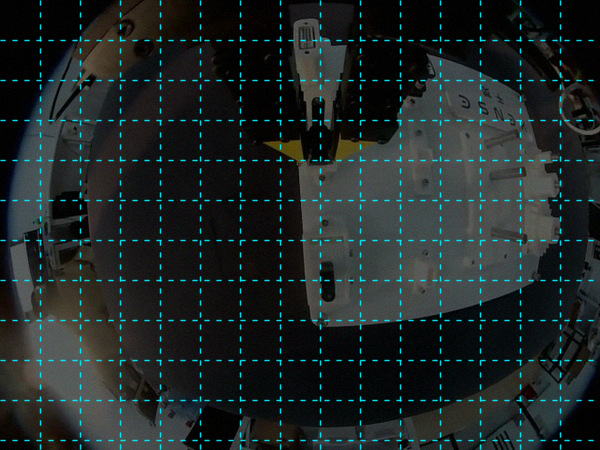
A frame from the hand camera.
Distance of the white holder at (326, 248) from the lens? Roughly 125 mm.
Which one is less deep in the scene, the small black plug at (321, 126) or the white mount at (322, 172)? the small black plug
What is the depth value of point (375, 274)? About 145 mm.
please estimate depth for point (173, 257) Somewhere near 168 mm.
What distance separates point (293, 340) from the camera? 166 mm, roughly.
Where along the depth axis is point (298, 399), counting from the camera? Estimated at 180 mm.
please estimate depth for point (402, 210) Looks like 136 mm.
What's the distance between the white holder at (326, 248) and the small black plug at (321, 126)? Estimated: 73 mm.
